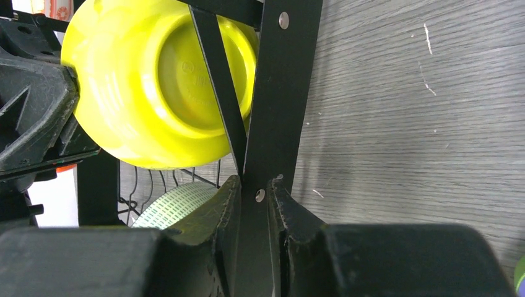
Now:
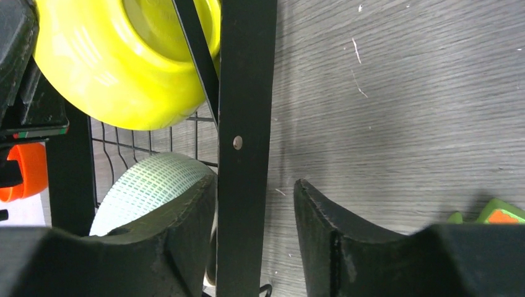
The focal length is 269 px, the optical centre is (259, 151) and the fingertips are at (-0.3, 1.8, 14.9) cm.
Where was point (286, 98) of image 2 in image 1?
[323, 92]
